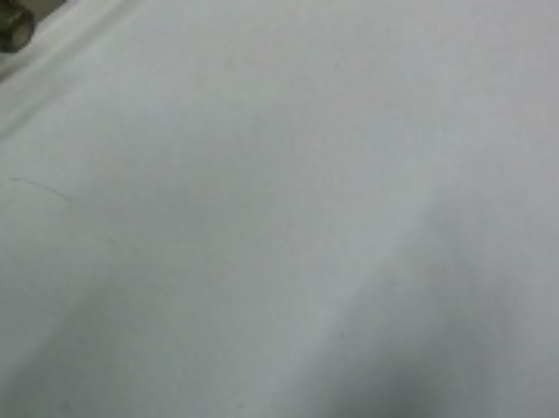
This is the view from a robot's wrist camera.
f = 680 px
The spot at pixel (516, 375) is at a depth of 13.1 centimetres.
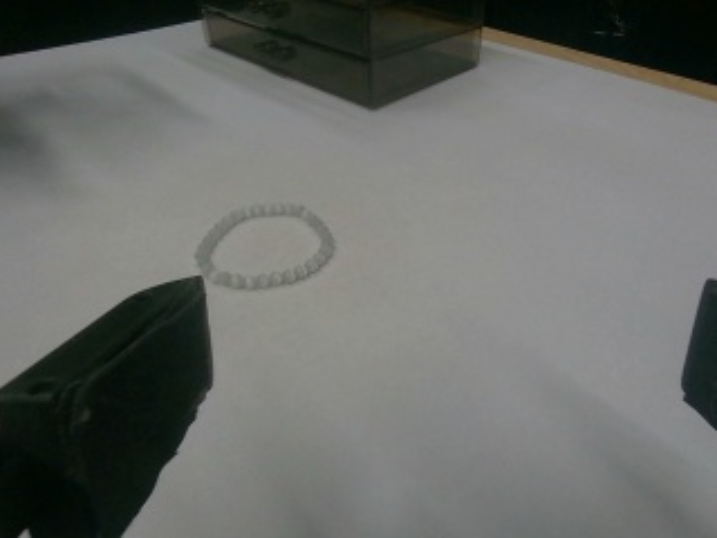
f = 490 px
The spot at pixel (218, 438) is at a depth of 16.5 centimetres.
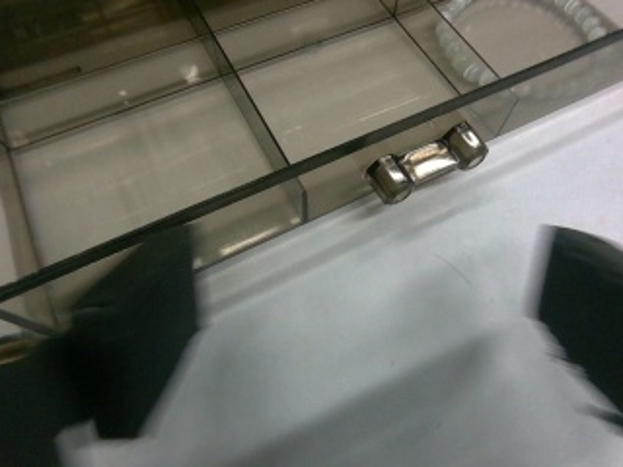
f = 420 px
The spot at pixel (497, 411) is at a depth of 10.5 centimetres.
